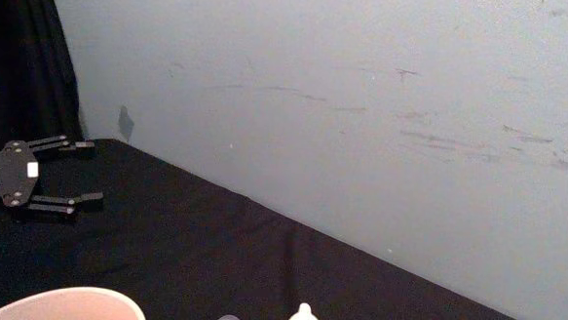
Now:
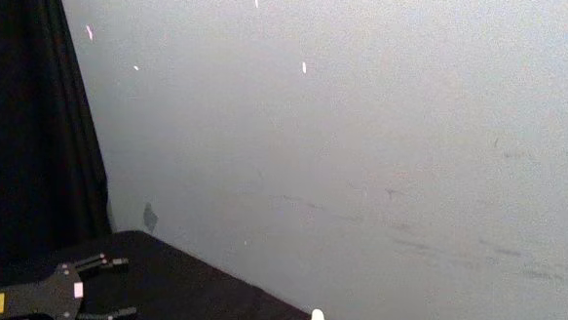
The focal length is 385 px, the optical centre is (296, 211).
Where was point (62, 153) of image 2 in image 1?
[22, 45]
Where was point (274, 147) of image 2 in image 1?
[267, 26]
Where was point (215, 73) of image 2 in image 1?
out of view
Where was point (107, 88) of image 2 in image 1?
out of view
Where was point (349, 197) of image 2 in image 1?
[352, 83]
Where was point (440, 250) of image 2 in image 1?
[455, 141]
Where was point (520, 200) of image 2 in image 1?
[563, 72]
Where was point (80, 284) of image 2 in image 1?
[35, 164]
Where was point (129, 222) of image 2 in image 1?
[102, 130]
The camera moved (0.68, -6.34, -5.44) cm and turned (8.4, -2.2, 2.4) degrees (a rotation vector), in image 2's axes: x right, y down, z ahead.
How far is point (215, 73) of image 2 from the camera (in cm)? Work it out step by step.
In image 1: out of view, so can't triangulate
Estimated depth ≈ 59.3 cm
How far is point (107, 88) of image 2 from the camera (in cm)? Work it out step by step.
In image 1: out of view, so can't triangulate
Estimated depth ≈ 83.9 cm
